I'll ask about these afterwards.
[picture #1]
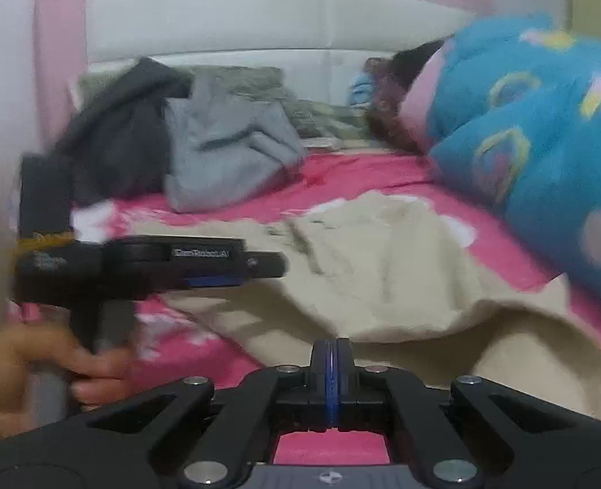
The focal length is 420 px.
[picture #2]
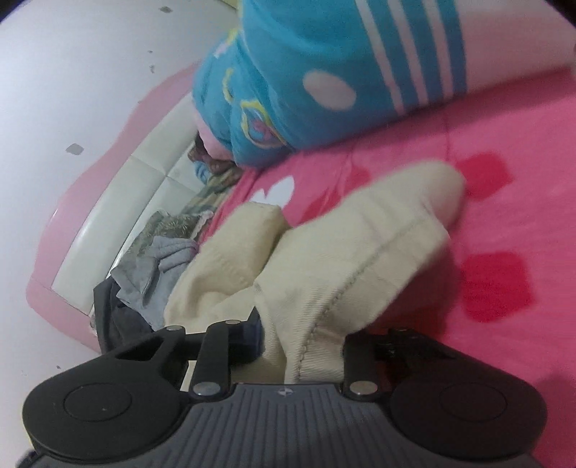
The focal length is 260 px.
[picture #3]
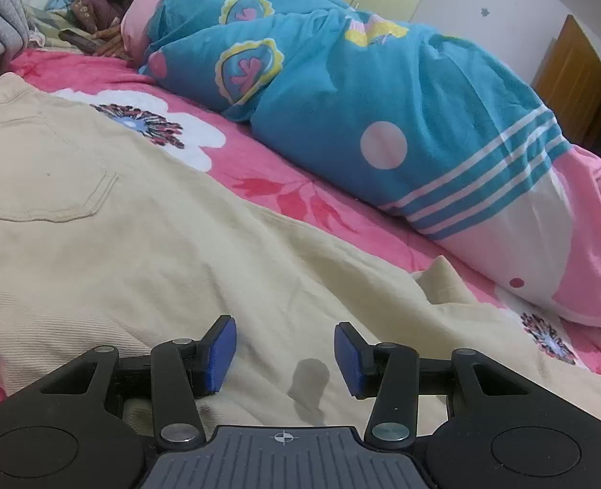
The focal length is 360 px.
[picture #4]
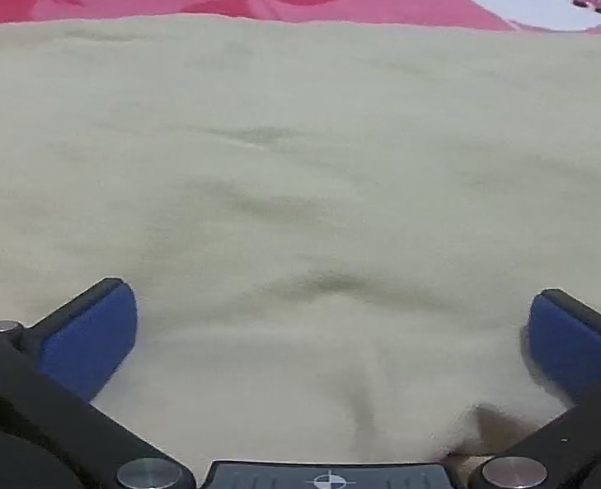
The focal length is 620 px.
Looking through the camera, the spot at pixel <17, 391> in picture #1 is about 20.5 centimetres away.
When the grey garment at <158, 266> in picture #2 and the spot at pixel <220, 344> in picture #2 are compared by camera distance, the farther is the grey garment at <158, 266> in picture #2.
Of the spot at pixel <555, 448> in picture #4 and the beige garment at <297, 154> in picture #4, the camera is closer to the spot at pixel <555, 448> in picture #4.
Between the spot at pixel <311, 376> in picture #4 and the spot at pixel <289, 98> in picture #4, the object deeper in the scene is the spot at pixel <289, 98> in picture #4.
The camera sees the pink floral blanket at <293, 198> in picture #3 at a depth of 39.5 centimetres.
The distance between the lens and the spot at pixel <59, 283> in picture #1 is 20.1 centimetres.
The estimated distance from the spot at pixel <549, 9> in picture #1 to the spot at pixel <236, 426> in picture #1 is 251.1 centimetres.
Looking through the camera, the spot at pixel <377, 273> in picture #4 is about 16.2 centimetres away.
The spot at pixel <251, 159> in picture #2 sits 54.8 centimetres from the camera.
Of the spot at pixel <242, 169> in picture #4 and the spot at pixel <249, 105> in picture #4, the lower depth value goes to the spot at pixel <242, 169> in picture #4.
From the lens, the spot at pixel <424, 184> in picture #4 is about 18.8 centimetres away.
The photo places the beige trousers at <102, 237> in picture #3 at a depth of 15.7 centimetres.
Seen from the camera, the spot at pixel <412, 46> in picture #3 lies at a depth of 41.9 centimetres.
